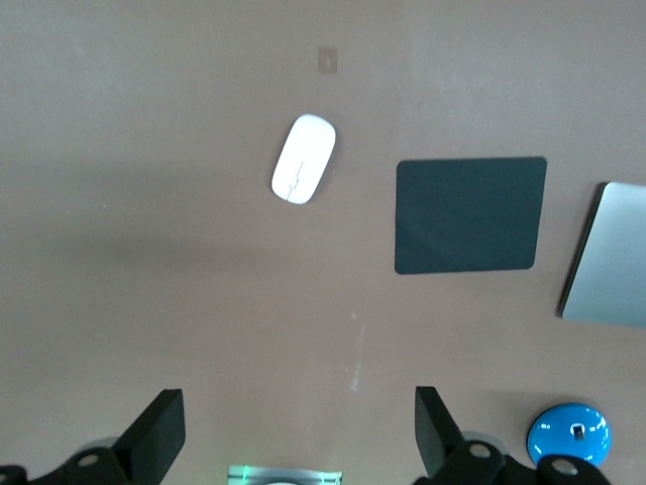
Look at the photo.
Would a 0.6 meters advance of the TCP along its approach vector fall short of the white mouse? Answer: No.
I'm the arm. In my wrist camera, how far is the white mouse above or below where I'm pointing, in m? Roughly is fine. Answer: Up 0.13 meters.
